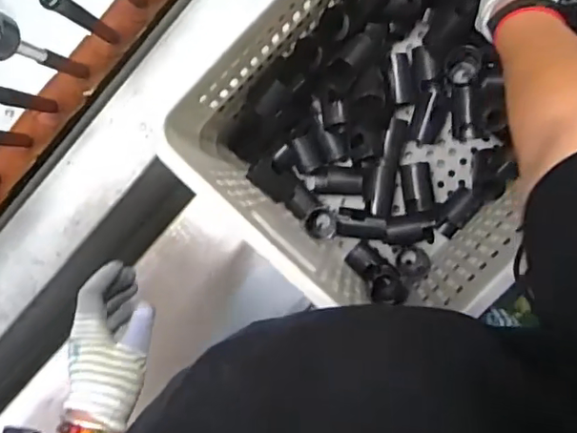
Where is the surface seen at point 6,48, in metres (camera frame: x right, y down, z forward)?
(-0.237, -0.142, 0.454)

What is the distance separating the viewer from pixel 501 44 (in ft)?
1.731

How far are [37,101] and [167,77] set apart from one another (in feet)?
0.479

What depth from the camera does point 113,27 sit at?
608 mm

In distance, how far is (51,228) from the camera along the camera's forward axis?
66.6cm

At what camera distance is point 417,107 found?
0.753m

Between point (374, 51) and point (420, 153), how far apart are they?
0.157 metres

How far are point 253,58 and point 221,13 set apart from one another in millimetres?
69

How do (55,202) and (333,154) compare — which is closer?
(55,202)

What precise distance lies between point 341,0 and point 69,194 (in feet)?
1.339

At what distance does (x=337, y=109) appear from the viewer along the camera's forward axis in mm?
715

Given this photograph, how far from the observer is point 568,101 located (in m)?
0.392

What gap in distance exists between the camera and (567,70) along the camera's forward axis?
41.7cm

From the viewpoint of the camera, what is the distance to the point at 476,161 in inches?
30.32

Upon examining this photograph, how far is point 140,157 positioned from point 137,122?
42mm

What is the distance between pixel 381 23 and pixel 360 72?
81 millimetres

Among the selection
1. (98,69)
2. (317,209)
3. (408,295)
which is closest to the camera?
(98,69)

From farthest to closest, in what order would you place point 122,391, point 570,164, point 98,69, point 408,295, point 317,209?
1. point 317,209
2. point 408,295
3. point 98,69
4. point 122,391
5. point 570,164

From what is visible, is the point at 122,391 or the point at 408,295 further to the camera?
the point at 408,295

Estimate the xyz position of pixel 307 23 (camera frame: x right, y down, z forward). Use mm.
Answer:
(23, -231, 661)

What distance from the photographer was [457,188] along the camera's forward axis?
2.536ft

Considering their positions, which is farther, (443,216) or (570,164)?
(443,216)

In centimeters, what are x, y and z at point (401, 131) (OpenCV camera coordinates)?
(15.5, -11.7, 76.2)
